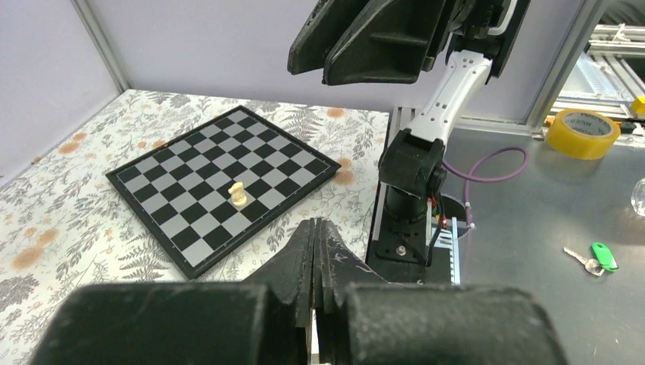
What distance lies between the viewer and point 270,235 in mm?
526

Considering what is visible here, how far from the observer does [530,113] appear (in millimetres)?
685

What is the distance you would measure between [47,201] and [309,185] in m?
0.49

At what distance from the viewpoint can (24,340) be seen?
0.42 meters

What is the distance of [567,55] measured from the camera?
23.18 inches

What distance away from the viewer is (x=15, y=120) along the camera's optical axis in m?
0.66

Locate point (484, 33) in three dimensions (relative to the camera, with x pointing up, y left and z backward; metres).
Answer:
(0.150, -0.157, -0.318)

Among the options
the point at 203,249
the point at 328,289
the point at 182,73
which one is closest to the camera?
the point at 328,289

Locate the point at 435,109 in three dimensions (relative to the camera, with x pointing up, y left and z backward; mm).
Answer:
(107, -156, -457)

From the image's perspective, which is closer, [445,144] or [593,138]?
[445,144]

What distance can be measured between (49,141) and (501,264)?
0.94 meters

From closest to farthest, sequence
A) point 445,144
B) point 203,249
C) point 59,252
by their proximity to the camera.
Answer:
point 445,144 < point 203,249 < point 59,252

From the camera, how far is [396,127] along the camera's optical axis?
2.356ft

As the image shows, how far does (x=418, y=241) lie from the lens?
1.630 feet

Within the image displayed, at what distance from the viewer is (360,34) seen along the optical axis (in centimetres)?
15.8

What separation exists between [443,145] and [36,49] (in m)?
0.84

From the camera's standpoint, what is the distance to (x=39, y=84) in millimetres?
695

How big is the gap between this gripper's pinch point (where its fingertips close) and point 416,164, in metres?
0.30

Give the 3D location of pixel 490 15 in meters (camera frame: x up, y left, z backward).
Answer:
(0.158, -0.155, -0.300)

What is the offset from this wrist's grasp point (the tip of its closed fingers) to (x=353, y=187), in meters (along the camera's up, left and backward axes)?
(0.016, -0.055, -0.445)

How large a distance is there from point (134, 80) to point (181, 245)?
0.62 m

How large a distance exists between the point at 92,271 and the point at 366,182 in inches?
18.28

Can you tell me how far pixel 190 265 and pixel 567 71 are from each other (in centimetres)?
73.9

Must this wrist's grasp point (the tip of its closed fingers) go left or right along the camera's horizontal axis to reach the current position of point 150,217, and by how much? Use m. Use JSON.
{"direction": "left", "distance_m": 0.284}

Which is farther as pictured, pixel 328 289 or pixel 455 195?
pixel 455 195

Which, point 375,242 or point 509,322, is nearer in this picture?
point 509,322

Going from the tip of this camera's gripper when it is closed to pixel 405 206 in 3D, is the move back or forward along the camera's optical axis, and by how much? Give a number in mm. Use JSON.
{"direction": "forward", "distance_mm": 346}
